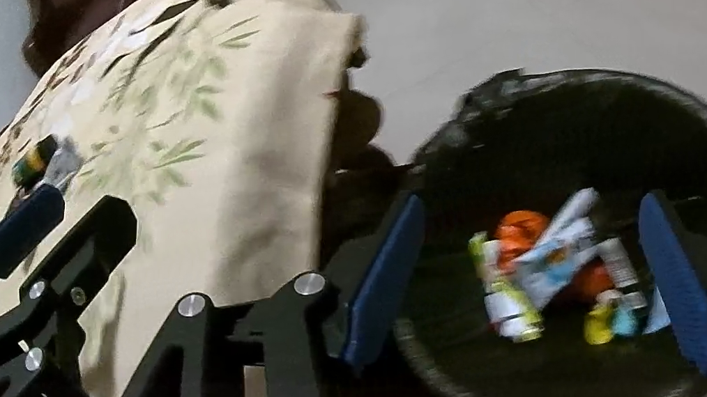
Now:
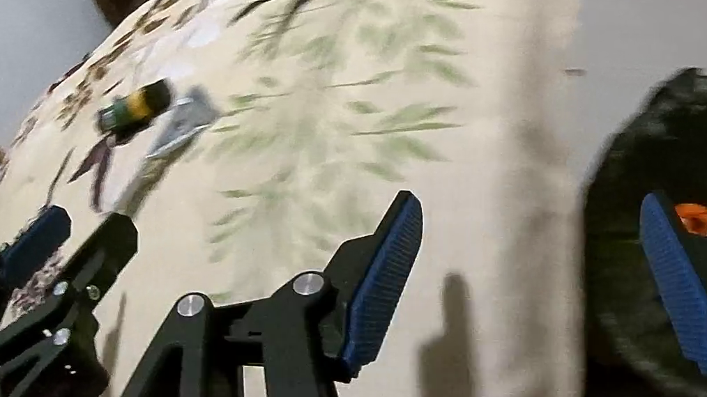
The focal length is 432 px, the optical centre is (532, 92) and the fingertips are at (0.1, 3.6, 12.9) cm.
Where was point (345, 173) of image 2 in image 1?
[140, 202]
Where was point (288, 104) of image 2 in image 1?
[121, 147]
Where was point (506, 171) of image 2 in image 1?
[229, 194]
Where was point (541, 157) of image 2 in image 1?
[279, 178]
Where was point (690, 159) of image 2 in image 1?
[512, 165]
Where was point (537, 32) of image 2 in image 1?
[297, 62]
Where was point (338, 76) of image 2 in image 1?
[150, 120]
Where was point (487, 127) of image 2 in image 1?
[221, 155]
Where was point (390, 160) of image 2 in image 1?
[161, 188]
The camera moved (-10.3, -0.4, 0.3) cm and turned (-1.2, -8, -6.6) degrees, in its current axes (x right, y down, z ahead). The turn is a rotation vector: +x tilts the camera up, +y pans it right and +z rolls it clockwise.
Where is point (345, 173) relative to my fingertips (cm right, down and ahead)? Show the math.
In image 1: (140, 202)
Lens distortion: too large to triangulate
Estimated depth ≈ 16.6 cm
Right of the camera ≈ -7.8 cm
Down from the camera ≈ 3.4 cm
From the fingertips = (right, down, depth) - fingertips = (-7.8, 3.4, 16.6) - (0.1, 3.6, 12.9) = (-7.9, -0.2, 3.7) cm
Is that point where the fingertips would close? no
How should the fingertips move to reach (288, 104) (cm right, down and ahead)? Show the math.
In image 1: (121, 147)
Lens distortion: too large to triangulate
Estimated depth ≈ 20.5 cm
Right of the camera ≈ -13.1 cm
Down from the camera ≈ 0.7 cm
From the fingertips = (right, down, depth) - fingertips = (-13.1, 0.7, 20.5) - (0.1, 3.6, 12.9) = (-13.2, -2.9, 7.6) cm
Is that point where the fingertips would close? no
